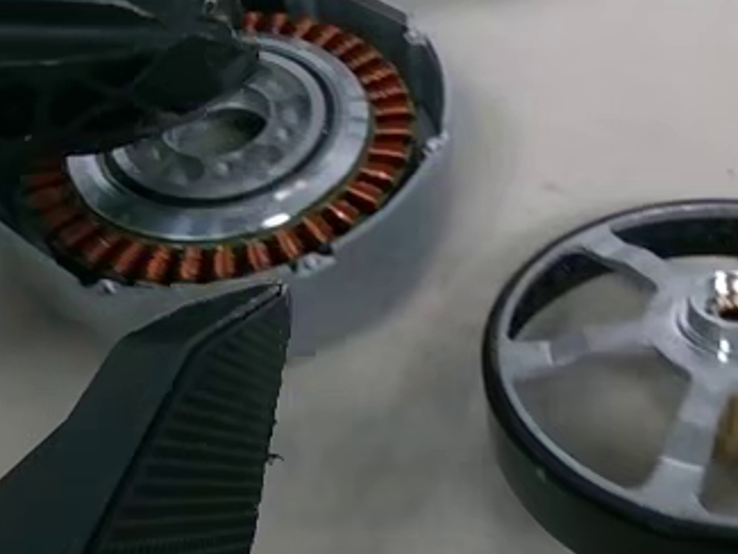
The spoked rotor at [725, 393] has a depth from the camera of 0.129 metres.
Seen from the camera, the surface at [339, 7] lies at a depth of 0.201 metres.
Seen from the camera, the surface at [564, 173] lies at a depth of 0.196 metres.
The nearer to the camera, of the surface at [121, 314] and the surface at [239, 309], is the surface at [239, 309].
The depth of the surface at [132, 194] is 0.172 metres.
